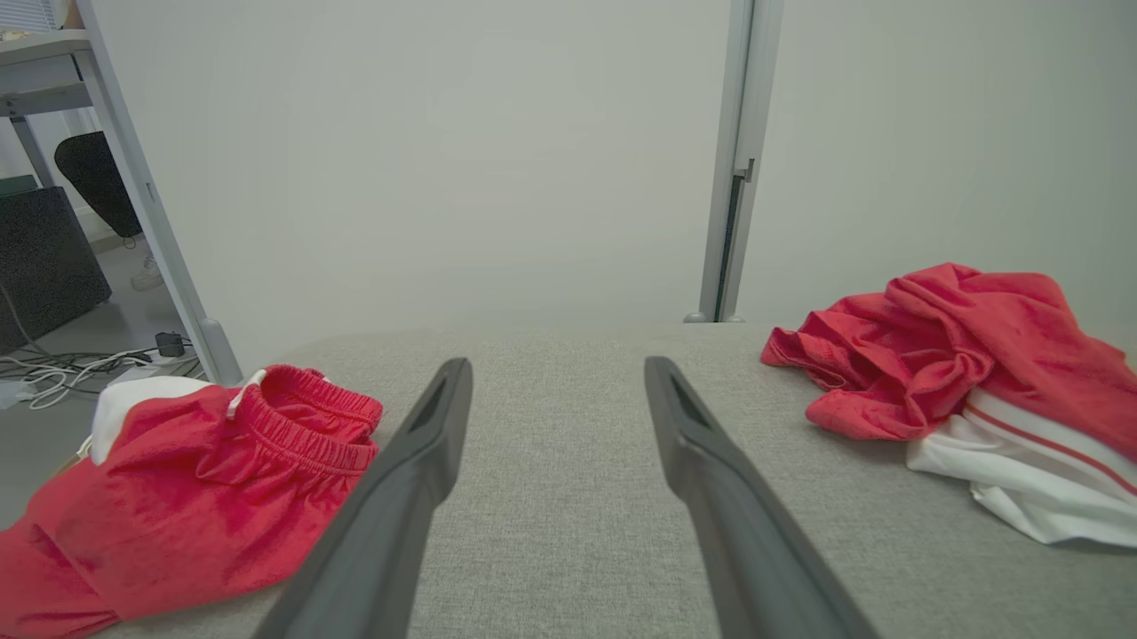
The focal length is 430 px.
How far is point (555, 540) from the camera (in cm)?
22.2
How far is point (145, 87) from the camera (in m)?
0.646
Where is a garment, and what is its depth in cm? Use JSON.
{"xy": [160, 531], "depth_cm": 17.9}
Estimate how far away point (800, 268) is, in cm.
71.9
